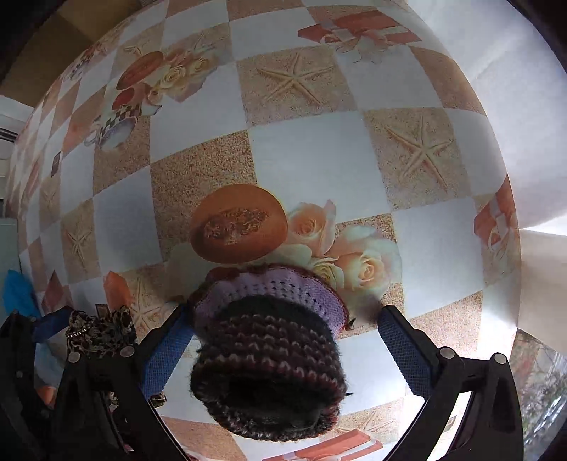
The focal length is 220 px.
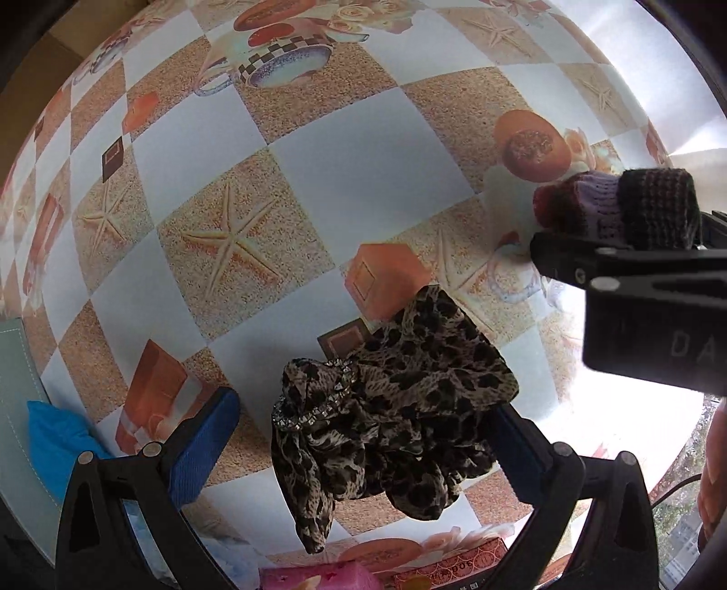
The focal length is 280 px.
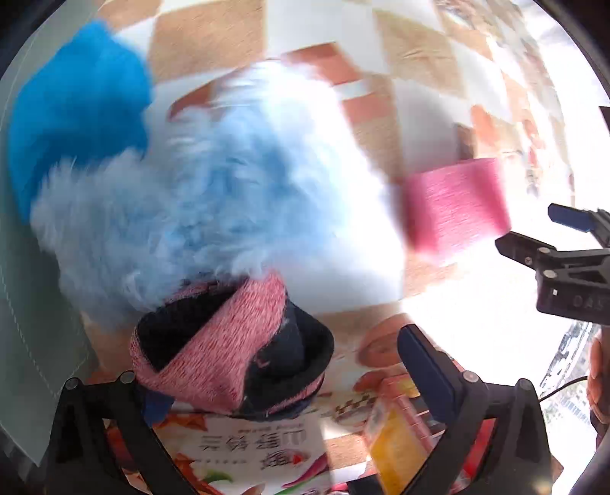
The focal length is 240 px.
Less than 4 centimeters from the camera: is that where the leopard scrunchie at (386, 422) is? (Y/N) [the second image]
N.
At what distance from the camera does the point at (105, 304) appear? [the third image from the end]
11.9 centimeters.
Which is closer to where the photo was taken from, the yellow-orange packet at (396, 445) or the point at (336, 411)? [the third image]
The yellow-orange packet at (396, 445).
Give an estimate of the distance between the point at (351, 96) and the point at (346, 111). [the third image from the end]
1.2 centimeters.
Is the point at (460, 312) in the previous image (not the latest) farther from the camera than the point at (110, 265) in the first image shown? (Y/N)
N.
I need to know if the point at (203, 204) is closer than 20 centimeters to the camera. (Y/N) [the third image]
Y.
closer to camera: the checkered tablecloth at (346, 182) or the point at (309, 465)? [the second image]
The point at (309, 465).
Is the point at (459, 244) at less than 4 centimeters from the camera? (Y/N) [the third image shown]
N.
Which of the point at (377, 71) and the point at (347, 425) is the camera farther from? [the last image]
The point at (347, 425).
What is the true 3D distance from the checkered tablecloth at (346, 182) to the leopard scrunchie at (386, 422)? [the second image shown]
8.9 centimeters.
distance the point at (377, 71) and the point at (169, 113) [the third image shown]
10.7 centimeters.
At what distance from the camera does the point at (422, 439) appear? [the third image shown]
8.3 centimeters.
